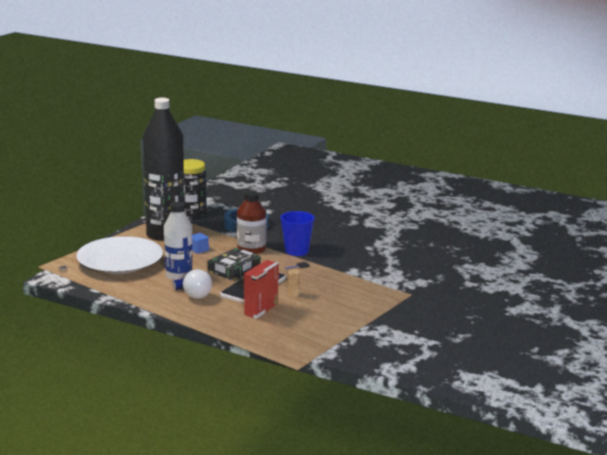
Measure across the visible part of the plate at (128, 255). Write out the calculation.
Actual size ≈ 17.3 cm
Edges: (77, 255), (160, 255)
Size in the image = 160 - 77 = 83 px
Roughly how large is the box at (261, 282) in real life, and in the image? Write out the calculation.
Actual size ≈ 9.8 cm
Edges: (261, 263), (261, 314)
Size in the image = 314 - 263 = 51 px
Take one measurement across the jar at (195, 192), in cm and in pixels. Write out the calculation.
Actual size ≈ 13.7 cm
Edges: (195, 159), (195, 218)
Size in the image = 218 - 159 = 59 px
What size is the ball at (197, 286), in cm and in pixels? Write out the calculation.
Actual size ≈ 5.3 cm
Edges: (197, 270), (197, 298)
Size in the image = 298 - 270 = 28 px
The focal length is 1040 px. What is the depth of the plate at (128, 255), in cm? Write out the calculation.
Distance from the camera = focal length * actual size / size in the image = 1040 * 17.3 / 83 = 216.8 cm
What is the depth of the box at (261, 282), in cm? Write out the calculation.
Distance from the camera = focal length * actual size / size in the image = 1040 * 9.8 / 51 = 199.8 cm
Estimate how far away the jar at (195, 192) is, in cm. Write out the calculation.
Distance from the camera = focal length * actual size / size in the image = 1040 * 13.7 / 59 = 241.5 cm
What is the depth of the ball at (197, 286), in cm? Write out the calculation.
Distance from the camera = focal length * actual size / size in the image = 1040 * 5.3 / 28 = 196.9 cm
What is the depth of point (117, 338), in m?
3.568
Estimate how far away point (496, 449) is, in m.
3.007
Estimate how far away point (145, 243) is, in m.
2.254
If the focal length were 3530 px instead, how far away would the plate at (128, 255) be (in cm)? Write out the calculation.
Distance from the camera = focal length * actual size / size in the image = 3530 * 17.3 / 83 = 735.8 cm
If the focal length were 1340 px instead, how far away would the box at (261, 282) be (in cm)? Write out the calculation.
Distance from the camera = focal length * actual size / size in the image = 1340 * 9.8 / 51 = 257.5 cm
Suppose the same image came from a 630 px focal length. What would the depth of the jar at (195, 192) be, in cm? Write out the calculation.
Distance from the camera = focal length * actual size / size in the image = 630 * 13.7 / 59 = 146.3 cm
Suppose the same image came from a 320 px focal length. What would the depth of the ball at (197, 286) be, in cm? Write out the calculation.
Distance from the camera = focal length * actual size / size in the image = 320 * 5.3 / 28 = 60.6 cm
